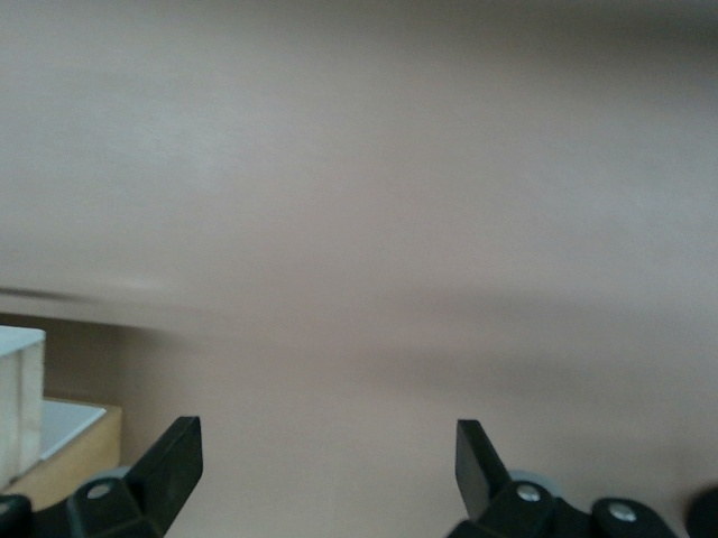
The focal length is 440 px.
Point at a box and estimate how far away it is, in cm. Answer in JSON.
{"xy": [20, 344], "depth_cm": 36.0}
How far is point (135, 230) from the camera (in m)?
0.48
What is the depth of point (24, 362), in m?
0.37
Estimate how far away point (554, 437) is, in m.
0.52
